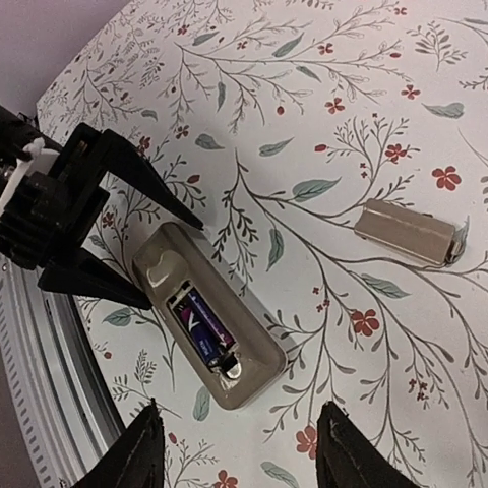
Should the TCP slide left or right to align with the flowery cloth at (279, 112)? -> right
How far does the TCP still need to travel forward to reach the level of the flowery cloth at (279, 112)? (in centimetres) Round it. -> 20 centimetres
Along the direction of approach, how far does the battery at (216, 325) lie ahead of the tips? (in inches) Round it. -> 4 inches
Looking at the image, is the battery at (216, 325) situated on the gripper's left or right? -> left
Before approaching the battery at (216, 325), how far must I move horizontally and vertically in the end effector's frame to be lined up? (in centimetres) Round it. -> 1 centimetre left; 4 centimetres down
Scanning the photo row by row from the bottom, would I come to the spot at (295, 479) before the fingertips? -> yes
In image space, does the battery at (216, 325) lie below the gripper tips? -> no
